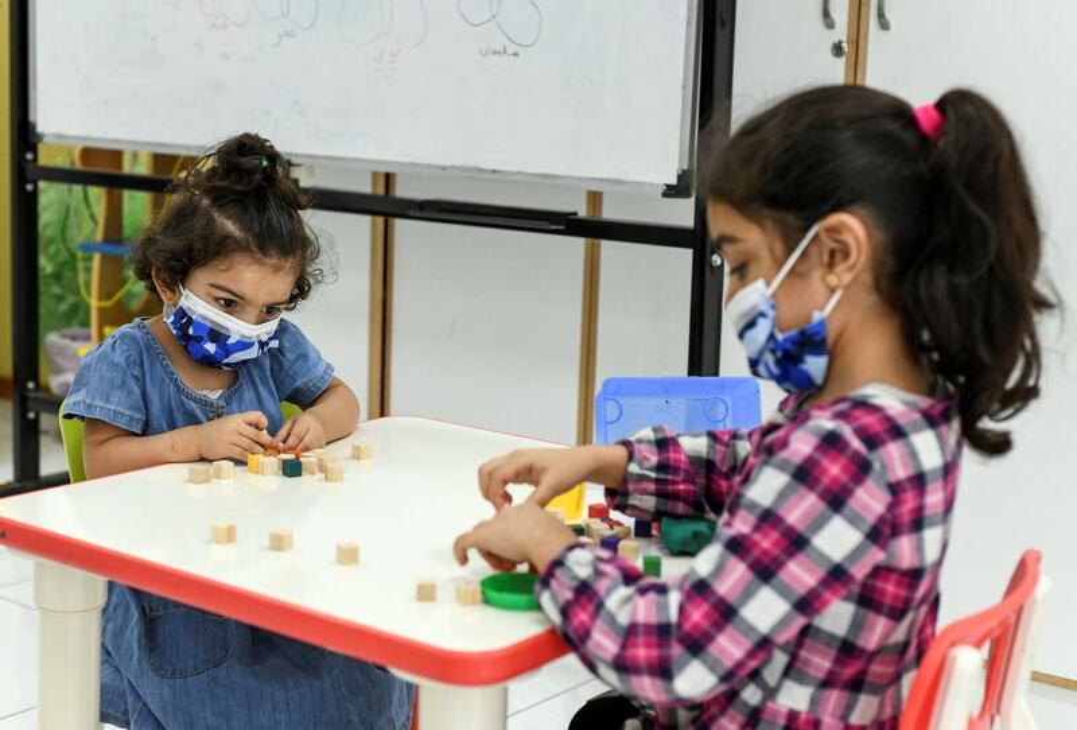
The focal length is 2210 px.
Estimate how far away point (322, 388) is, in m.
2.434
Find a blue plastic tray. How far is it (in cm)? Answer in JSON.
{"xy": [675, 404], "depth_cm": 228.2}
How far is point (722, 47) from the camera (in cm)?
290.7
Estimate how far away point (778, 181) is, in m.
1.693
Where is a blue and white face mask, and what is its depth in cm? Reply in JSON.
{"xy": [774, 345], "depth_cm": 173.4}
